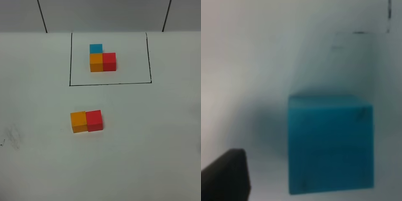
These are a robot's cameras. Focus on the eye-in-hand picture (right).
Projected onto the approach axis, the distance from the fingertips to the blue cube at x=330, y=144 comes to 0.7cm.
